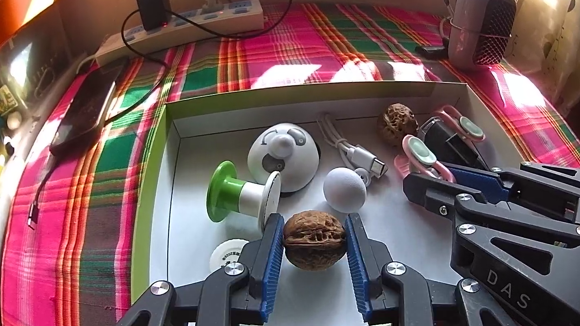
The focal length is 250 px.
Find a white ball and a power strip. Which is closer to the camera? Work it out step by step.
White ball: at (343, 188), depth ~ 12.8 cm
Power strip: at (244, 16), depth ~ 27.5 cm
Comparison: 12.8 < 27.5
Closer: white ball
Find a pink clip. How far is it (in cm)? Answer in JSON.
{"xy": [460, 124], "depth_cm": 16.7}
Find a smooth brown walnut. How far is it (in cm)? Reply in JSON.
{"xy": [314, 236], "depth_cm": 10.4}
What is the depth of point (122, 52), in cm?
24.1
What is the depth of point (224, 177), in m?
0.117
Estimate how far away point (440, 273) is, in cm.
11.9
